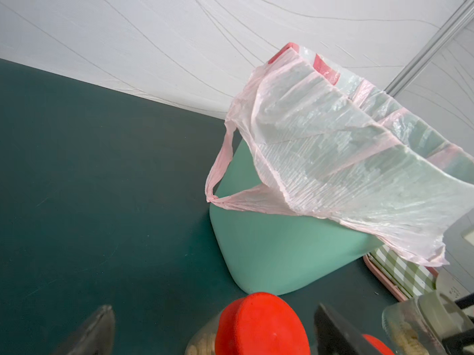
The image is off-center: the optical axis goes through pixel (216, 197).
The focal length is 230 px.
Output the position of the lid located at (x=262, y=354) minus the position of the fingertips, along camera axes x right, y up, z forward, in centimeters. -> (3.4, -5.4, 6.0)
